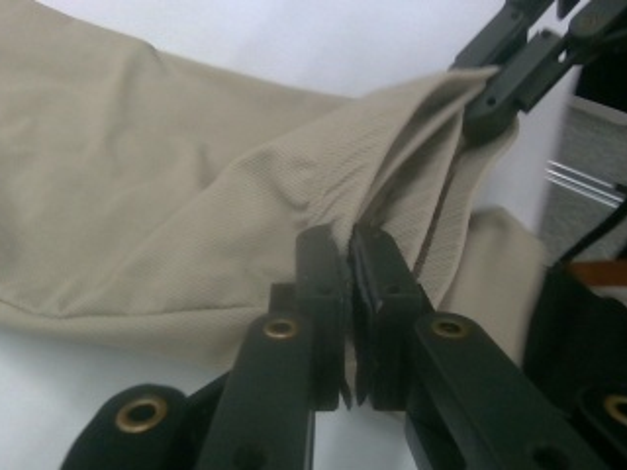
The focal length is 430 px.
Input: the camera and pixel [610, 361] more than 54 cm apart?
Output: Nope.
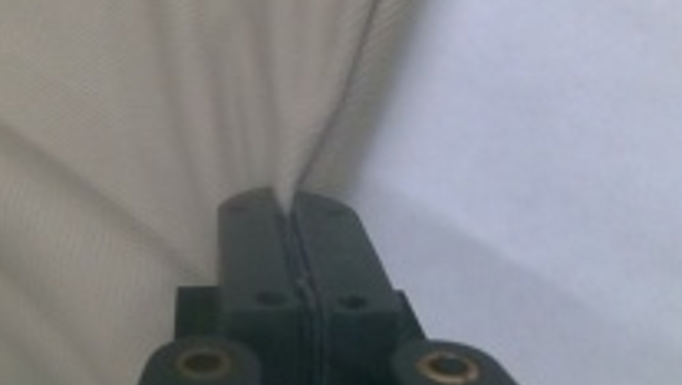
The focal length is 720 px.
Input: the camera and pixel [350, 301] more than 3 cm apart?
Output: Yep.
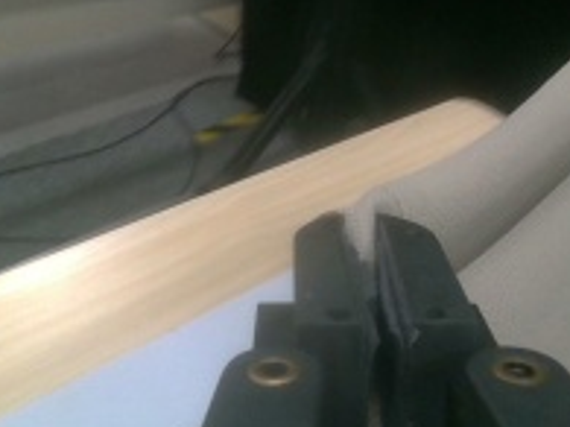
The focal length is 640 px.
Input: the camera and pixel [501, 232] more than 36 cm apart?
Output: Nope.
